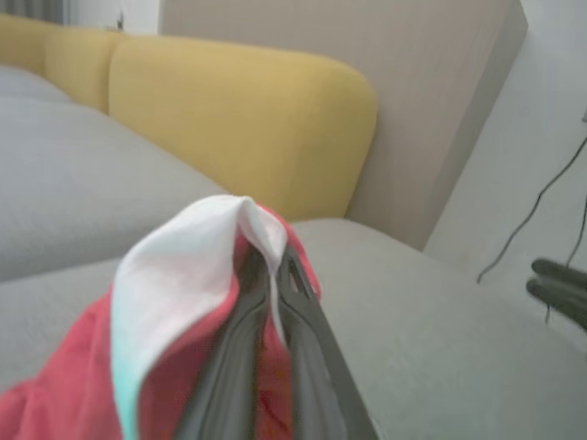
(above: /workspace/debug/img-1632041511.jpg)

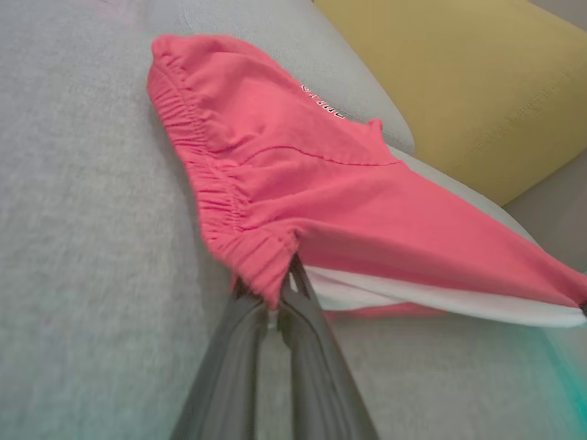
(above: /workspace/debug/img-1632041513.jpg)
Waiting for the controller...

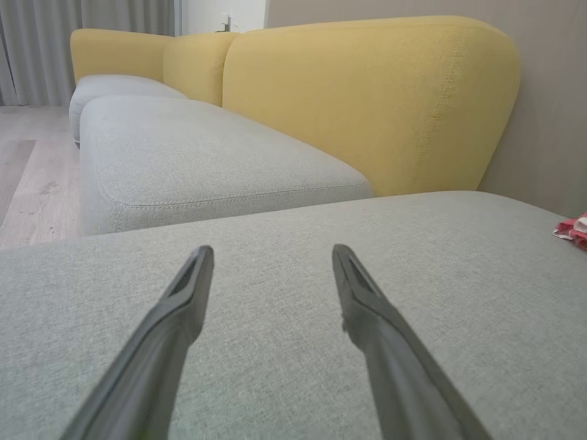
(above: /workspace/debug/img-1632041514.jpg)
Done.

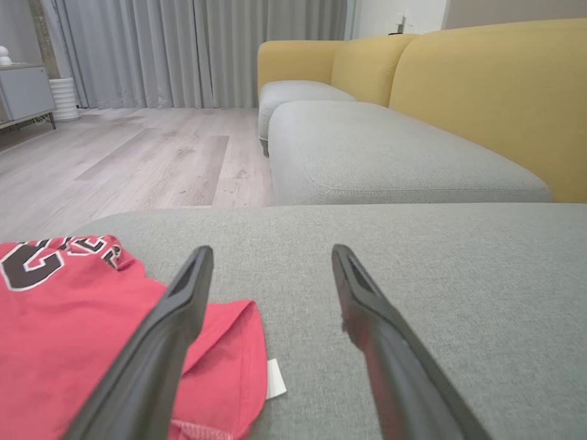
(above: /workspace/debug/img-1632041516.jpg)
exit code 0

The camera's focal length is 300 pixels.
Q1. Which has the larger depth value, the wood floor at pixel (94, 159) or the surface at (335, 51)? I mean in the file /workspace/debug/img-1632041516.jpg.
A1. The surface at (335, 51) is farther.

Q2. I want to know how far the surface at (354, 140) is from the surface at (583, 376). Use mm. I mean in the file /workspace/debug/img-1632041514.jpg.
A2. I'd say 674 mm.

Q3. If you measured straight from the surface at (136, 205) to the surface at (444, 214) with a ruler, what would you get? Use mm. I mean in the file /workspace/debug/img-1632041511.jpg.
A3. Roughly 931 mm in a straight line.

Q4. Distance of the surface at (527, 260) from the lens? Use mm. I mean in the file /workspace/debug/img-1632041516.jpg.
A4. About 314 mm.

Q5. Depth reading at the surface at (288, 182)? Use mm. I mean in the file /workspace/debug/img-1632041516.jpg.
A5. Looks like 809 mm.

